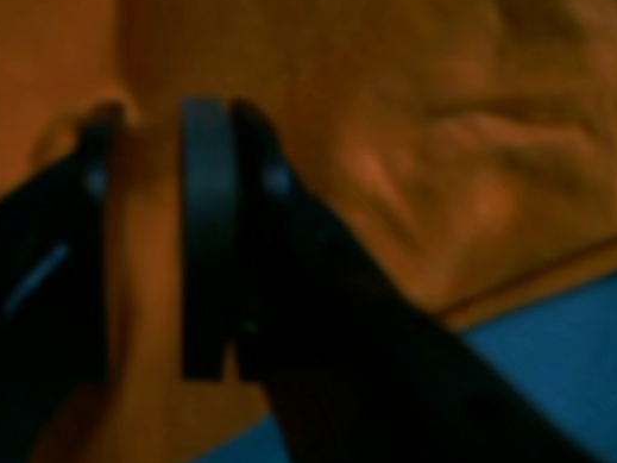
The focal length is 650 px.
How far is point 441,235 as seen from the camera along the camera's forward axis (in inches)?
6.53

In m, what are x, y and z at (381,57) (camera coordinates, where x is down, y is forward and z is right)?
(-0.042, 0.161, 0.016)

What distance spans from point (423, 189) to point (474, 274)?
24 mm

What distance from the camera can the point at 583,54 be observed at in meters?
0.169

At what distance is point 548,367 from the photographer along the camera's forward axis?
180 millimetres

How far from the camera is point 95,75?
0.138 m

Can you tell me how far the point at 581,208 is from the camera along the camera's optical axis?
171 mm

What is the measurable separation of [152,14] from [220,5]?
1.5 cm

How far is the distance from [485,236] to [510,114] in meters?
0.030

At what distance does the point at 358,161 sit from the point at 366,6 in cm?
3.7

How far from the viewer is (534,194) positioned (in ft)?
0.557

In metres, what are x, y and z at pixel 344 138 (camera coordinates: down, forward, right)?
(-0.022, 0.160, 0.008)

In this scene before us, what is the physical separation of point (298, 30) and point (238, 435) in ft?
0.337

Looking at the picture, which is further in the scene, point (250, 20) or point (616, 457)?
point (616, 457)

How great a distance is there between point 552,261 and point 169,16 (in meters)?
0.109

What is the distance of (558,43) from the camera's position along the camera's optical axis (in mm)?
168

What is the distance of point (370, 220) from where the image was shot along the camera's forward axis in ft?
0.531

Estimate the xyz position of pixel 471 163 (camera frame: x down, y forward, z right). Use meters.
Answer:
(-0.017, 0.167, 0.038)

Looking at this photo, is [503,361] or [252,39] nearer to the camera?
[252,39]

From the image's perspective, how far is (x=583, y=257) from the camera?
6.87 inches
